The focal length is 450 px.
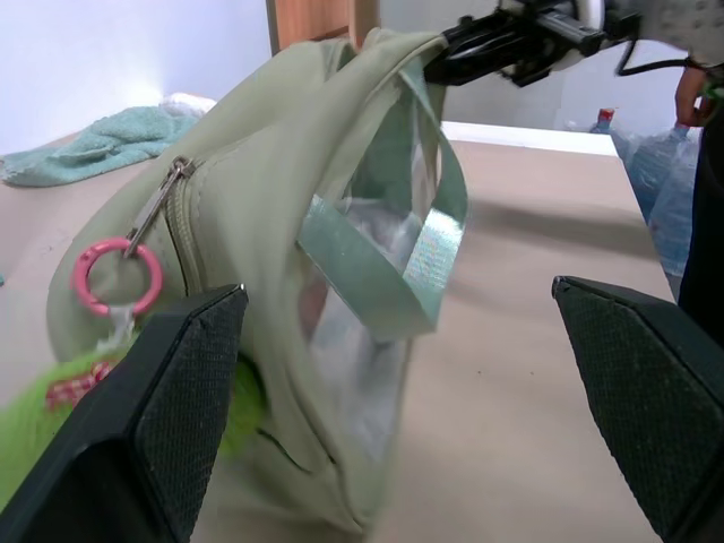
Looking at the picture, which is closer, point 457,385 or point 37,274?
point 457,385

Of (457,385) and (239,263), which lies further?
(457,385)

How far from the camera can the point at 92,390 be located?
2.50 inches

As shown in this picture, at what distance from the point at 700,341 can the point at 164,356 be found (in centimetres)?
8.1

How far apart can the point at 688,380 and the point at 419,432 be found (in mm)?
198

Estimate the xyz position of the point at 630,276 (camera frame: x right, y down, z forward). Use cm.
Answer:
(21.9, 0.5, 36.2)

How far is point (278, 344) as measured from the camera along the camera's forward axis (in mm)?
123

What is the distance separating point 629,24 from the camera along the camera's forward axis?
29.5 centimetres

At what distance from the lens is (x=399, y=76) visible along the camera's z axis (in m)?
0.215

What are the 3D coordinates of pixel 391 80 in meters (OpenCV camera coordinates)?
(0.014, -0.089, 0.208)

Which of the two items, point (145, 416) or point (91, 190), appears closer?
point (145, 416)

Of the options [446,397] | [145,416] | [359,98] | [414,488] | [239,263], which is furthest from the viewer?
[446,397]

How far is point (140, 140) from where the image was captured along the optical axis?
58.4 cm

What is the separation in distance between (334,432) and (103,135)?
0.569 m

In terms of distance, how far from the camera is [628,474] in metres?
0.075

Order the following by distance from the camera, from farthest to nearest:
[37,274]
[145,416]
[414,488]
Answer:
[37,274]
[414,488]
[145,416]

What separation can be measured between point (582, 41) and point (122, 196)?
9.70 inches

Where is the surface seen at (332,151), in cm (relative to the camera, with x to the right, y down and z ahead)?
(-1.1, -4.3, 16.1)

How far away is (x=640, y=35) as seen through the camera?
0.310 metres

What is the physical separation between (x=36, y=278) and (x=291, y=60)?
29.4 cm

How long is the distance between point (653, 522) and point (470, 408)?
0.195 meters

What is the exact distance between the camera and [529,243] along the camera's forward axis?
403 mm

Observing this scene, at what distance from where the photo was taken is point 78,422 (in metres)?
0.058
